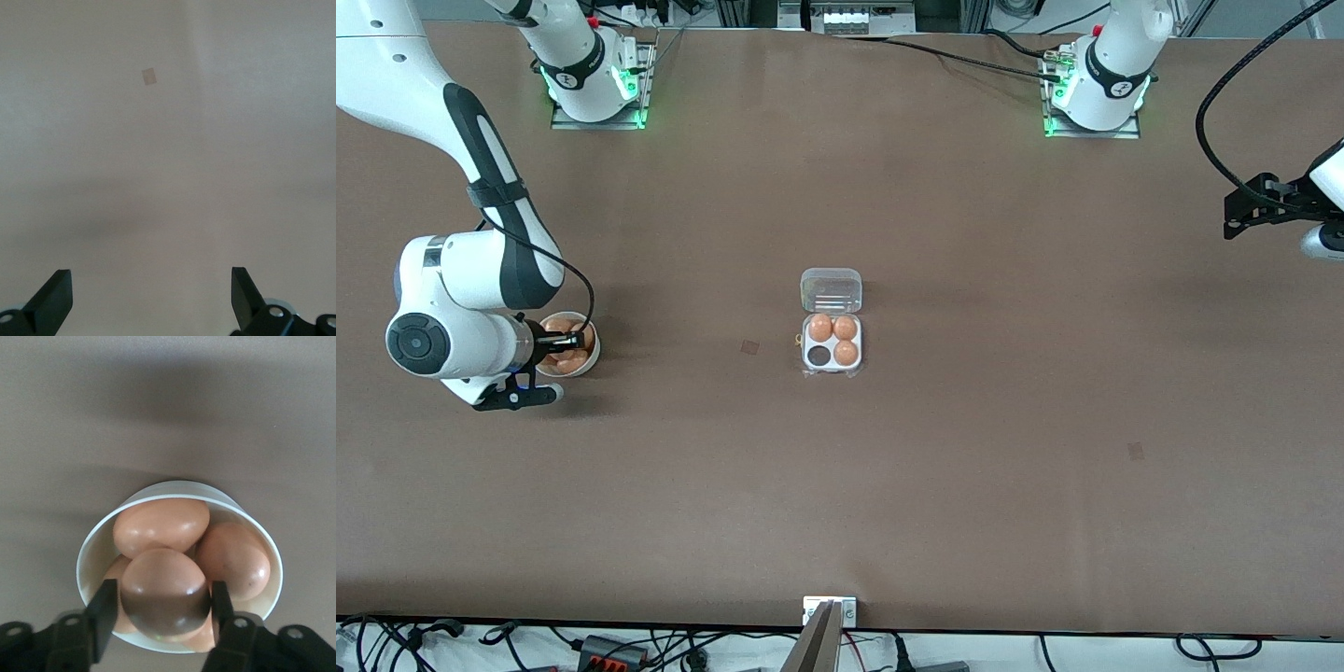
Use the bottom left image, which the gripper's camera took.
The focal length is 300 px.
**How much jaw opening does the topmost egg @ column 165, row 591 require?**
4 centimetres

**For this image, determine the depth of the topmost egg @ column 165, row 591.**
13 centimetres

